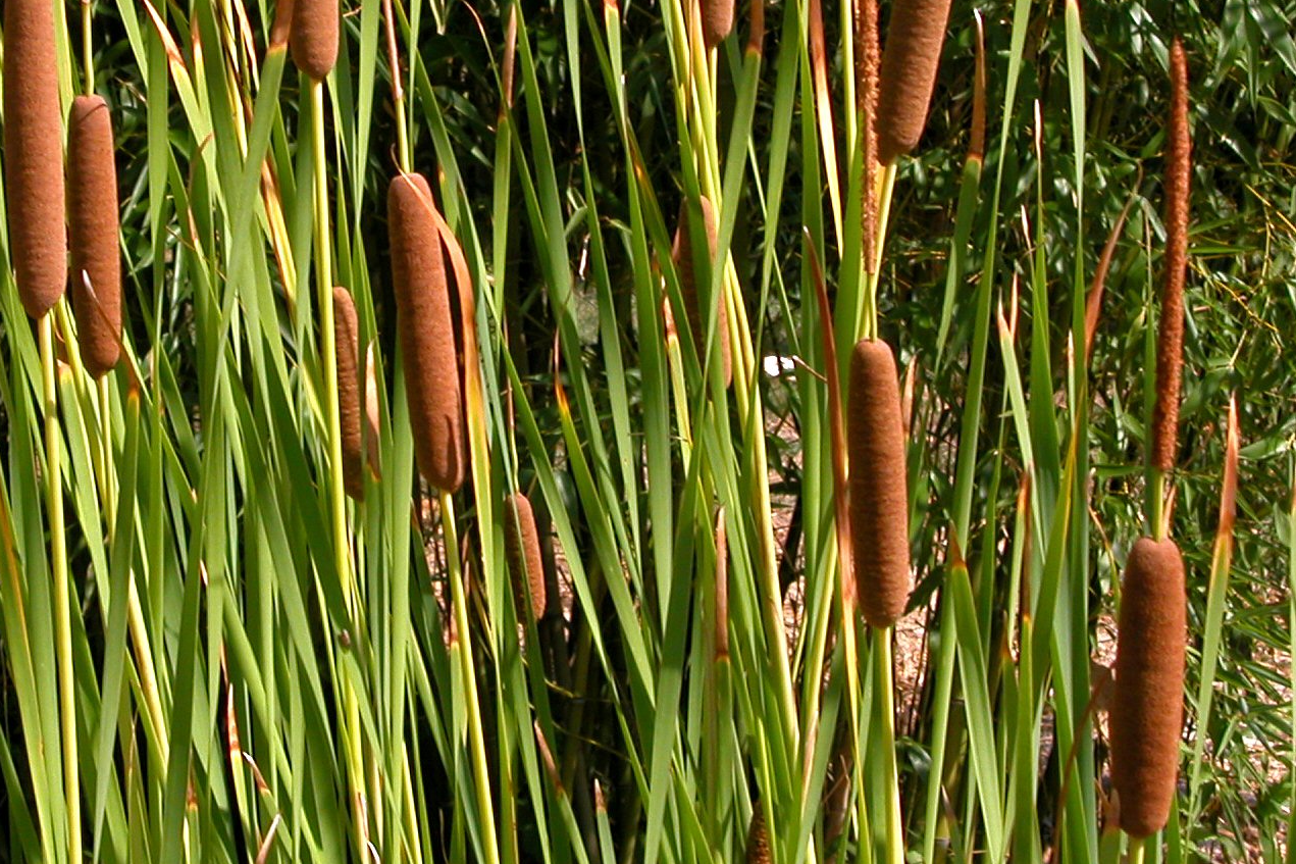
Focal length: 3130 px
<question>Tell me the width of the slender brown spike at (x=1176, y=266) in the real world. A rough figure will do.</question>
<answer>About 1 centimeter.</answer>
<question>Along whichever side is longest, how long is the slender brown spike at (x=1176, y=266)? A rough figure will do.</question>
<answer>Probably 21 centimeters.</answer>
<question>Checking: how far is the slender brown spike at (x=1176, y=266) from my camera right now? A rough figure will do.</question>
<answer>Close to 152 centimeters.</answer>
